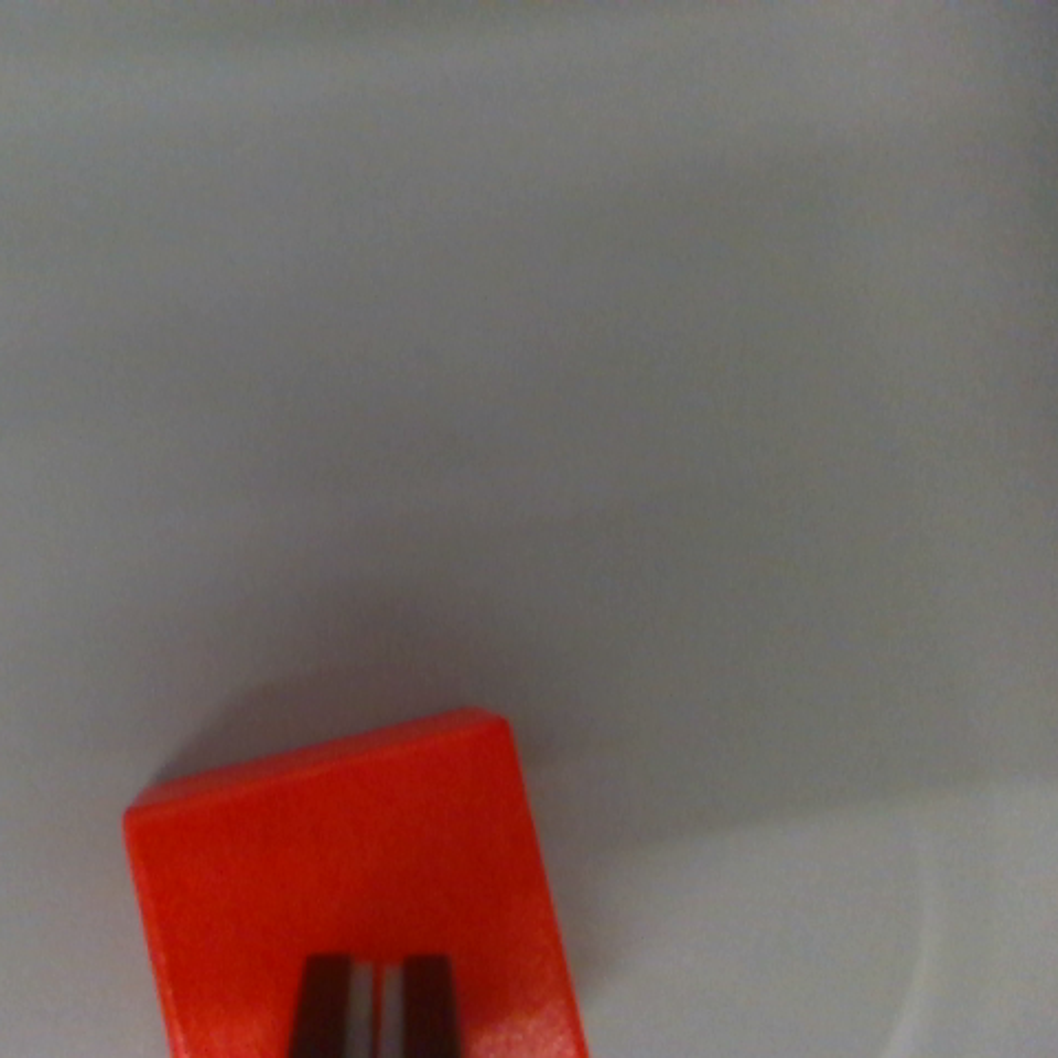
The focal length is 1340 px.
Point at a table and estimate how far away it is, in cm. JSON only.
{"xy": [373, 331], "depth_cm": 17.0}
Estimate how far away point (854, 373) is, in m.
0.176
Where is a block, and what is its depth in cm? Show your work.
Pixel: (351, 893)
Endpoints: (150, 965), (546, 879)
Apparent size = √((546 − 150)² + (965 − 879)²) = 405 px
Real size ≈ 4.4 cm
Depth = focal length × real size / apparent size = 1340 × 4.4 / 405 = 14.6 cm
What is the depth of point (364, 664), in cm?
16.8
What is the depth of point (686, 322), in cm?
17.4
